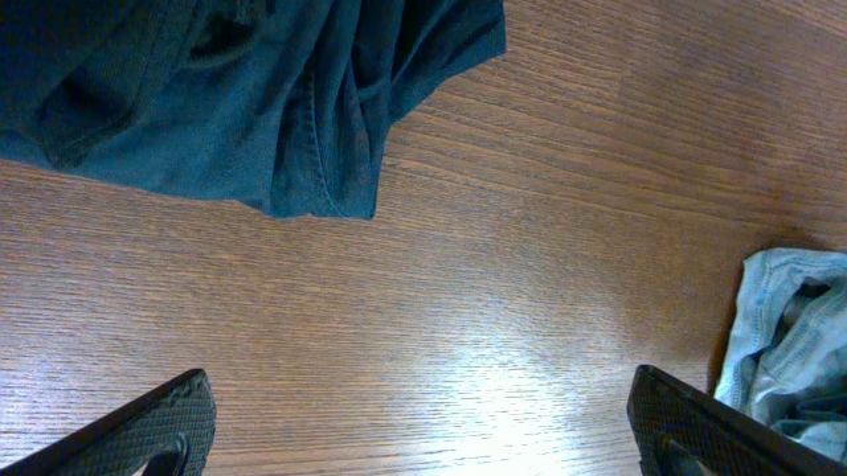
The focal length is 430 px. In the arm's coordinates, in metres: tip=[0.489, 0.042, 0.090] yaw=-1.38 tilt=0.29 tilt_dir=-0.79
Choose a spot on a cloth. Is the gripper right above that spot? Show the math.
Cloth: pixel (784, 376)
Where the gripper would land: (367, 251)
Offset right in the image ≈ 0.257 m
Offset up in the image ≈ -0.098 m
Image right, in the arm's axes = (cos(yaw), sin(yaw)) = (cos(-1.38), sin(-1.38)) = (0.190, -0.982)
Image up, in the arm's axes = (-sin(yaw), cos(yaw)) = (0.982, 0.190)
Move = offset right × image right + offset up × image up = 0.257 × (0.190, -0.982) + (-0.098) × (0.982, 0.190) = (-0.047, -0.271) m
New position = tip + move = (0.489, 0.042) + (-0.047, -0.271) = (0.442, -0.229) m
Length of the move = √((-0.047)² + (-0.271)²) = 0.275 m
Lined up (within 0.02 m)? 0.275 ≥ 0.02, so no
